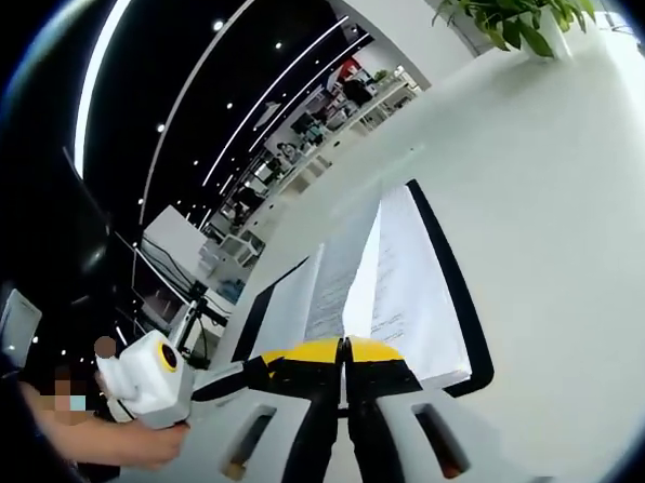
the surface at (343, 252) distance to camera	35 centimeters
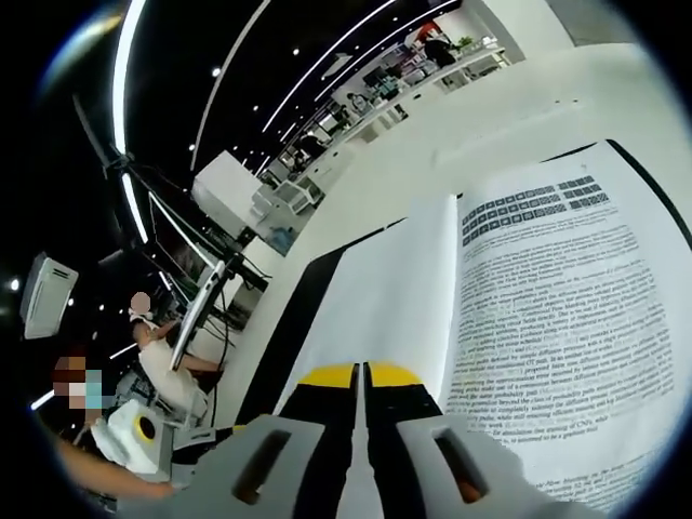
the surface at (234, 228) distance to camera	404 centimeters
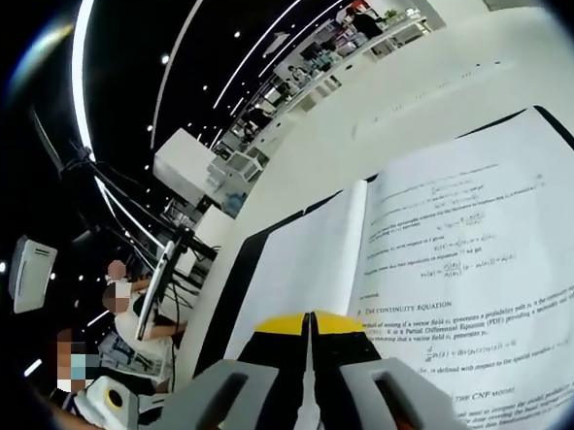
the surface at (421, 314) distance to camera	7 centimeters
